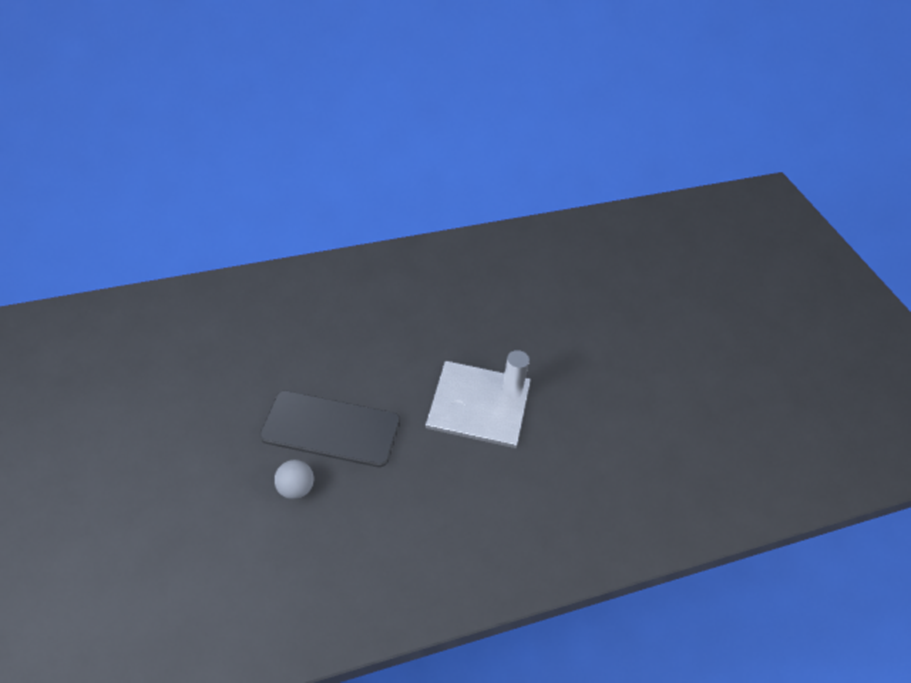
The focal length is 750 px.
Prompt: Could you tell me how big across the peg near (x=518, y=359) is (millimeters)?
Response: roughly 26 mm

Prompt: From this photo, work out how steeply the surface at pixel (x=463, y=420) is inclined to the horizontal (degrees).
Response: roughly 1 deg

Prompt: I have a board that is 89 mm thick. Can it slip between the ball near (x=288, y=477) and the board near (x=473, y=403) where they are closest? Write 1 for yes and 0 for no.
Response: 1

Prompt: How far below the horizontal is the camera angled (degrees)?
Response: roughly 50 deg

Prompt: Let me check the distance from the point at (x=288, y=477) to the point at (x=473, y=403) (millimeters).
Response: roughly 245 mm

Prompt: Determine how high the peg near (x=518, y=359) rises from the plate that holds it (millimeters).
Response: roughly 63 mm

